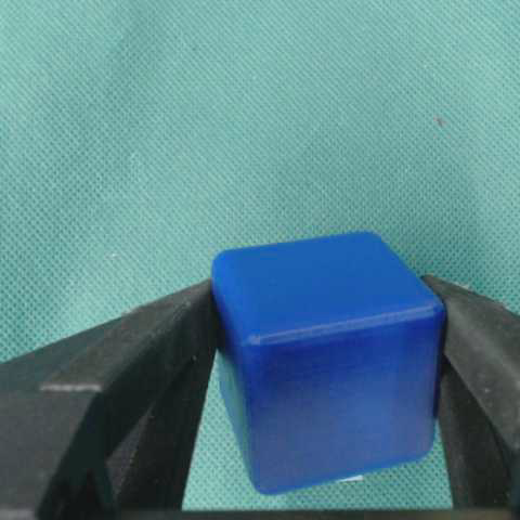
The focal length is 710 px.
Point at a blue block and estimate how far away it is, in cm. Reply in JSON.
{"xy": [328, 363], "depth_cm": 12.7}
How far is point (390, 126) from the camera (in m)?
0.201
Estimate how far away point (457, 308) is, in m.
0.132
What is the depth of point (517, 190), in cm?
20.0
